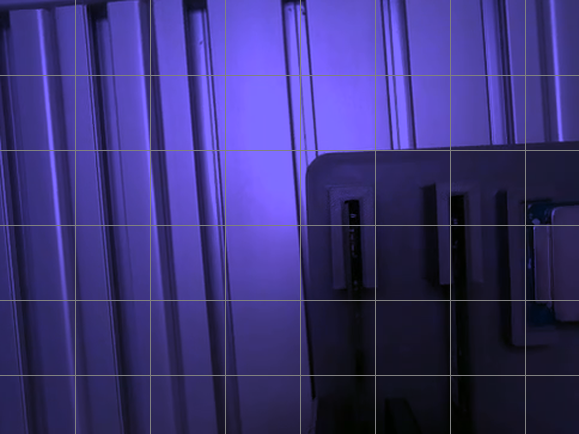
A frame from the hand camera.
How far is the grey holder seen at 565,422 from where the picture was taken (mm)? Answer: 171 millimetres.
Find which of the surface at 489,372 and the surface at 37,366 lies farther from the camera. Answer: The surface at 37,366 is deeper.
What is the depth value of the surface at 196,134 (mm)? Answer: Depth: 196 millimetres.
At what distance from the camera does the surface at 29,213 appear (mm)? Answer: About 202 millimetres.
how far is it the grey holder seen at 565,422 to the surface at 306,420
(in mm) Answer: Best guess: 101 millimetres.
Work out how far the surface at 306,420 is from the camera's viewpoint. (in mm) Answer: Depth: 188 millimetres.
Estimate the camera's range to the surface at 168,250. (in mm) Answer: That's 197 millimetres.
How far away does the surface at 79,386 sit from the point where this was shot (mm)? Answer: 199 millimetres from the camera.
